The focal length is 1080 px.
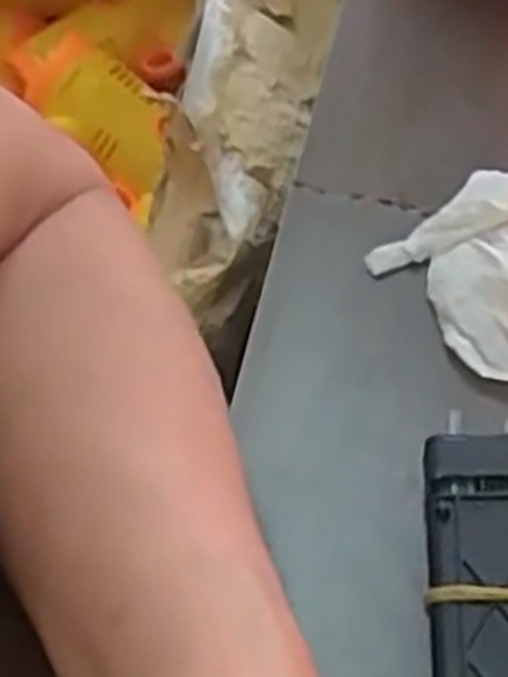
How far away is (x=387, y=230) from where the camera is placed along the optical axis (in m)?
0.35

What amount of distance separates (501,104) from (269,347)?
12.5cm

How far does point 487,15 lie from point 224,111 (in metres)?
0.11

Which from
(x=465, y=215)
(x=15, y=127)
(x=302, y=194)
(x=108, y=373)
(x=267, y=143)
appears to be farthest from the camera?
(x=267, y=143)

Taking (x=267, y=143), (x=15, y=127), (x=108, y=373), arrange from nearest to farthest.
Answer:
(x=108, y=373)
(x=15, y=127)
(x=267, y=143)

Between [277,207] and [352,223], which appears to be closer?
[352,223]

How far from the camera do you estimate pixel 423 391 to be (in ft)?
1.02

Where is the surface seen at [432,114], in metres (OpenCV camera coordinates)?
(0.063, -0.078, 0.377)

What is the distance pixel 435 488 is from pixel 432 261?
8.9cm

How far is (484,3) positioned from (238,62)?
9.8 cm

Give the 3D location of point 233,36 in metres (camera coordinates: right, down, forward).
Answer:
(-0.008, -0.120, 0.435)

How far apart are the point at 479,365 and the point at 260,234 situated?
0.11m

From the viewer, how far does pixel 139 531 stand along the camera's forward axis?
0.22m

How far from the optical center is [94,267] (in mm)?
284

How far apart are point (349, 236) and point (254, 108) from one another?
93mm

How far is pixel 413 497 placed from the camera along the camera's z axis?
29.6 centimetres

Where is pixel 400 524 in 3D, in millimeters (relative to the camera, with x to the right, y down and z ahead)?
(40, 51, 291)

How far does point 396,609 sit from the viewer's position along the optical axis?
278 millimetres

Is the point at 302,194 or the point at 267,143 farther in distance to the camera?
the point at 267,143

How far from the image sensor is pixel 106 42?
640mm

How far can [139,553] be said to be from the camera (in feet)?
0.72

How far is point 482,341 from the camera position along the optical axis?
31.3 centimetres

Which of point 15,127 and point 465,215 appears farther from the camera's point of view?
point 465,215
